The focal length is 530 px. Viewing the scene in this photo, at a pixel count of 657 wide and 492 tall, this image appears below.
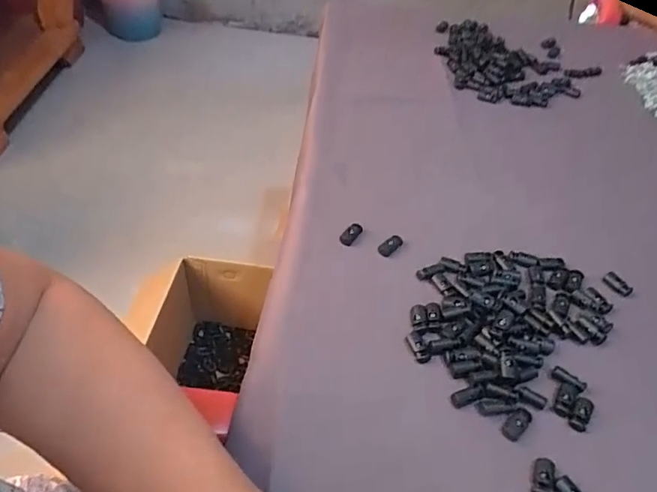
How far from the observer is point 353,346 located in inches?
15.35

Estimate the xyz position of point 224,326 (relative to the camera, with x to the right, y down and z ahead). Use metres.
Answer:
(-0.191, 0.148, 0.968)

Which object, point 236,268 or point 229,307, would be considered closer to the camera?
point 236,268

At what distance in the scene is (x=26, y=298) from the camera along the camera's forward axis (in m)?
0.295

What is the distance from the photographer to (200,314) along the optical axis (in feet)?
3.121

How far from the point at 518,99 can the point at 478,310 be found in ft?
1.087

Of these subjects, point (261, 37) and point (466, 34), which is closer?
point (466, 34)

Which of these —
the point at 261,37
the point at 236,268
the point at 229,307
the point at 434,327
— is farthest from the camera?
the point at 261,37

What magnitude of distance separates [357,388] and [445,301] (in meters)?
0.098

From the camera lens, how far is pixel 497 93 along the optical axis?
0.602 meters

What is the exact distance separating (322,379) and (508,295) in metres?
0.150

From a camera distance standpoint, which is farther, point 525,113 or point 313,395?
point 525,113

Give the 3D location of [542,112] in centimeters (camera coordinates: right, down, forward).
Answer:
(23.7, -14.8, 58.1)

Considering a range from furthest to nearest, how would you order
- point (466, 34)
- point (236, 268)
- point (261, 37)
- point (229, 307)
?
point (261, 37), point (229, 307), point (236, 268), point (466, 34)

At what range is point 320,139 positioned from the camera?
51.3cm

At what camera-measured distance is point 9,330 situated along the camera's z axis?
11.29 inches

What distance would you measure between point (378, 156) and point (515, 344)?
226 millimetres

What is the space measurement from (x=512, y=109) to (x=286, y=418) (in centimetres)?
41.2

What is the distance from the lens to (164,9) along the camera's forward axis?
1731mm

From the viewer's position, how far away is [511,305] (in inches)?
14.50

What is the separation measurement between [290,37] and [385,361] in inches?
73.40

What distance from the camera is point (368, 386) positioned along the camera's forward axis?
0.405m

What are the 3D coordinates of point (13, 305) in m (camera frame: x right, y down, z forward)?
(-0.175, 0.033, 0.292)
